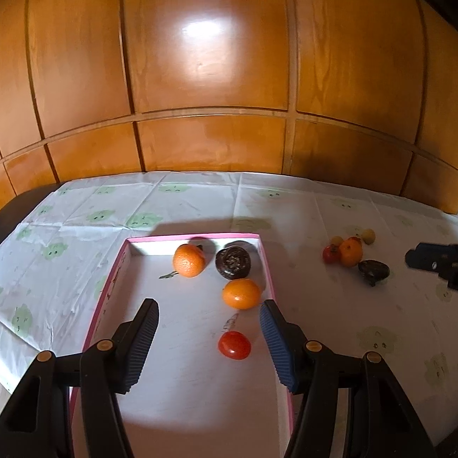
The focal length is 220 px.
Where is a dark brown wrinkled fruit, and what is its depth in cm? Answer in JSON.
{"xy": [232, 260], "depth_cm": 25.4}
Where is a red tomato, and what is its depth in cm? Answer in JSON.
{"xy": [234, 345], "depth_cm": 17.7}
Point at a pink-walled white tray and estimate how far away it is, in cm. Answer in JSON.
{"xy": [199, 403], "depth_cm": 15.7}
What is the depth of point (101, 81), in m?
0.39
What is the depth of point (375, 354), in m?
0.06
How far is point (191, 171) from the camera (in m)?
0.52
